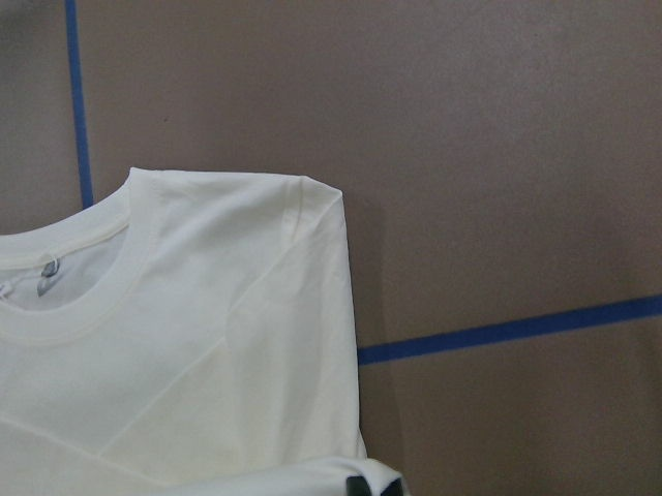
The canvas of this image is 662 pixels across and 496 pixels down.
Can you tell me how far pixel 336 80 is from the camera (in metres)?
0.31

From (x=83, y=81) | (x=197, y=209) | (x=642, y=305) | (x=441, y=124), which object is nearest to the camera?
(x=642, y=305)

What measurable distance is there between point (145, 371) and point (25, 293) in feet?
0.41

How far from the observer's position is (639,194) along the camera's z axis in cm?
25.4

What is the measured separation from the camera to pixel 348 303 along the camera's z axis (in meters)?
0.28

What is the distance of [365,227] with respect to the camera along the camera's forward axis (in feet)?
0.97

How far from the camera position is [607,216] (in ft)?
0.84

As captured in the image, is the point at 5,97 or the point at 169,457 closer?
the point at 169,457

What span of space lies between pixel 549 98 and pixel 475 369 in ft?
0.52

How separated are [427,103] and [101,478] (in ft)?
1.06

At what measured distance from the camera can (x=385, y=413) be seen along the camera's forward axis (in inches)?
10.85

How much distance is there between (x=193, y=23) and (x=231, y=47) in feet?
0.13

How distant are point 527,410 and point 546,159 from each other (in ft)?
0.46

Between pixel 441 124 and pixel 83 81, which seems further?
pixel 83 81

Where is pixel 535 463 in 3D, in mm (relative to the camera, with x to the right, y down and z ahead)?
(107, 115, 252)

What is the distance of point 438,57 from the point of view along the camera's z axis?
294 mm

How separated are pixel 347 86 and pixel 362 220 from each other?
0.293 feet

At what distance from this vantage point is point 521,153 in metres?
0.27

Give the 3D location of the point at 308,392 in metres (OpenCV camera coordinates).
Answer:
(-0.014, 0.085, 0.277)

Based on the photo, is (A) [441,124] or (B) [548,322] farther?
(A) [441,124]

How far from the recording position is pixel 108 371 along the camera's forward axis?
0.33 m

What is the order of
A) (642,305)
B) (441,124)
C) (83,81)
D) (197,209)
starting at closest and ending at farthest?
(642,305) → (441,124) → (197,209) → (83,81)

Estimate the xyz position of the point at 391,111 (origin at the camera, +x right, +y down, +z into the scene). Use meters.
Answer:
(0.037, -0.085, 0.299)
